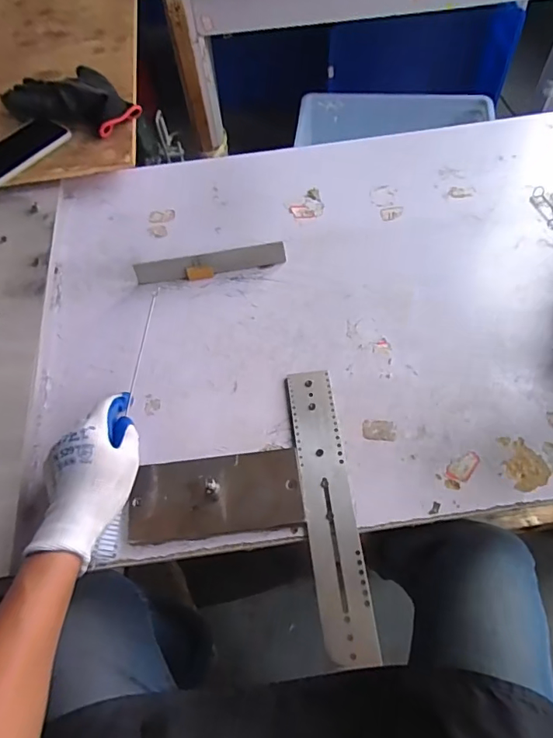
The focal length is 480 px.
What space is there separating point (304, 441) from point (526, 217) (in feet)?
1.513

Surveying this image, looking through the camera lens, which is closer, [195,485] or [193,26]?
[195,485]

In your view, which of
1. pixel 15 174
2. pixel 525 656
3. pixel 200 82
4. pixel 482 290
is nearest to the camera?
pixel 525 656

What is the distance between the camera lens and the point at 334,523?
0.491 m

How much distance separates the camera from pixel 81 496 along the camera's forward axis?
17.30 inches

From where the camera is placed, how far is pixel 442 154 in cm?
74.6

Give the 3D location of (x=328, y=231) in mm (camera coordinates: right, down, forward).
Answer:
(74, -196, 692)

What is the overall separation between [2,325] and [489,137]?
2.520 ft

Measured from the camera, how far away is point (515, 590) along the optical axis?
1.705ft

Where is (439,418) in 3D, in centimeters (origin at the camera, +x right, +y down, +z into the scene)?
(18.2, 5.5, 54.3)

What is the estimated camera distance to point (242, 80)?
72.73 inches

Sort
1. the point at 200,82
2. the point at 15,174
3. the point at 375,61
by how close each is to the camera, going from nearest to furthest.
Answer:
1. the point at 15,174
2. the point at 200,82
3. the point at 375,61

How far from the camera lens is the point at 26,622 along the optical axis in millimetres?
384

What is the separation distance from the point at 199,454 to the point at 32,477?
18.5cm

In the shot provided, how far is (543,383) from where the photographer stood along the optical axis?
1.826 feet

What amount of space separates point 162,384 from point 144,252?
22.2cm

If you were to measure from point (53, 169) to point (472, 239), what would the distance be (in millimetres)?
616

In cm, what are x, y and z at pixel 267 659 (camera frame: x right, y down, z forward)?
(-1.9, 62.0, 103.6)

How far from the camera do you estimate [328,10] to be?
1.197 metres

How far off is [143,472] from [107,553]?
8.5cm

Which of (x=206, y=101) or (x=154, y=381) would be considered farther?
(x=206, y=101)

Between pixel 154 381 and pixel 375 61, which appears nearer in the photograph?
pixel 154 381

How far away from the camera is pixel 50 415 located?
571 millimetres
